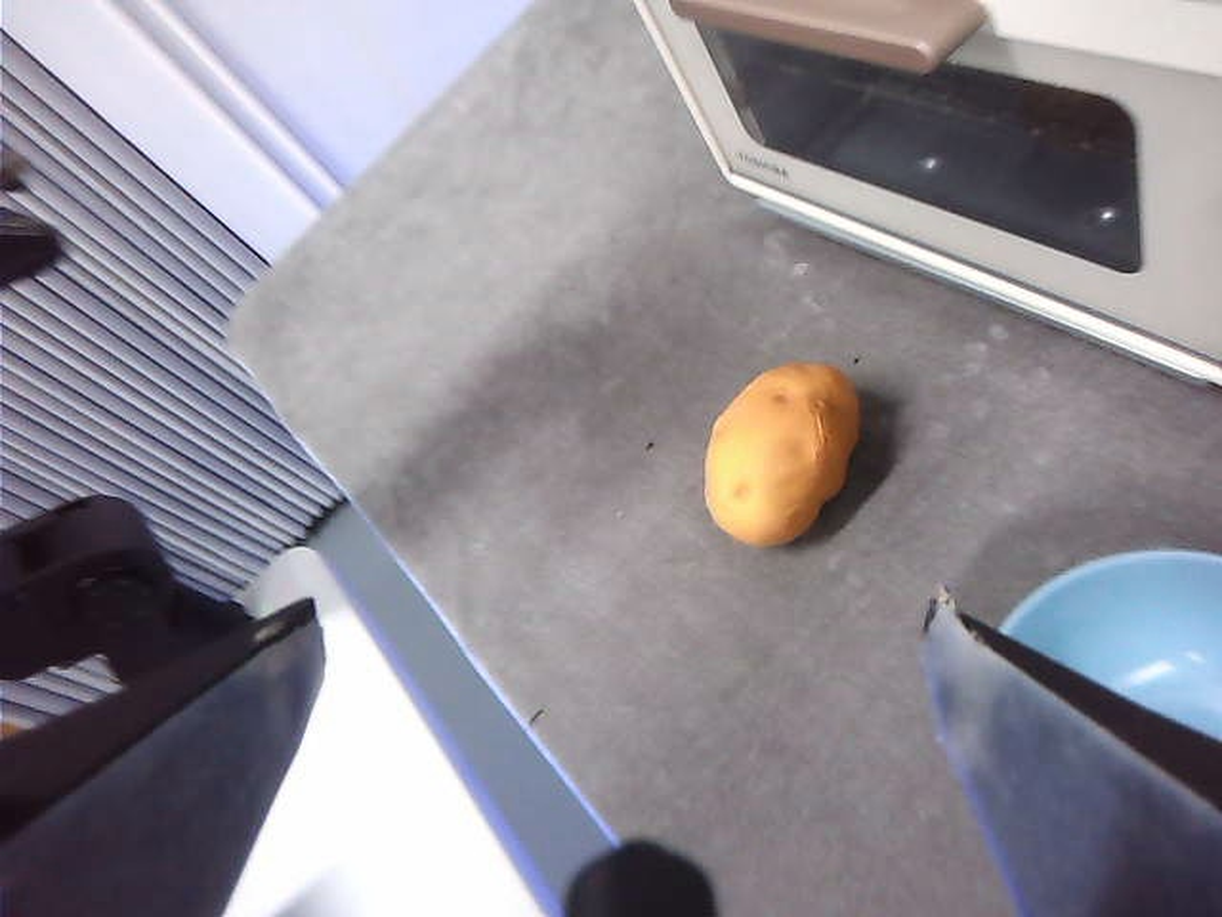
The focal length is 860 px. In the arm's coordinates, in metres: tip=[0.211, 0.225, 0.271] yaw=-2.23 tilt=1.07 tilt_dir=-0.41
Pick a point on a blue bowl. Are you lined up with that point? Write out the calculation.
Blue bowl: at (1131, 621)
Going straight down, the gripper lands at: (893, 907)
Gap right in the image ≈ 0.105 m
Gap up in the image ≈ 0.083 m
Image right, in the arm's axes = (cos(yaw), sin(yaw)) = (cos(-2.23), sin(-2.23)) = (-0.612, -0.790)
Image up, in the arm's axes = (-sin(yaw), cos(yaw)) = (0.790, -0.612)
Move = gap right × image right + gap up × image up = 0.105 × (-0.612, -0.790) + 0.083 × (0.790, -0.612) = (0.001, -0.134) m
Target = tip + move = (0.211, 0.225) + (0.001, -0.134) = (0.212, 0.091) m
Distance to move = √(0.001² + (-0.134)²) = 0.134 m
Lined up (within 0.02 m)? 0.134 ≥ 0.02, so no
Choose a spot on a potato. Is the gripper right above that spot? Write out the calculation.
Potato: at (783, 440)
Going straight down, the gripper lands at: (893, 907)
Gap right in the image ≈ -0.007 m
Gap up in the image ≈ 0.177 m
Image right, in the arm's axes = (cos(yaw), sin(yaw)) = (cos(-2.23), sin(-2.23)) = (-0.612, -0.790)
Image up, in the arm's axes = (-sin(yaw), cos(yaw)) = (0.790, -0.612)
Move = gap right × image right + gap up × image up = -0.007 × (-0.612, -0.790) + 0.177 × (0.790, -0.612) = (0.144, -0.103) m
Target = tip + move = (0.211, 0.225) + (0.144, -0.103) = (0.355, 0.122) m
Distance to move = √(0.144² + (-0.103)²) = 0.177 m
Lined up (within 0.02 m)? 0.177 ≥ 0.02, so no
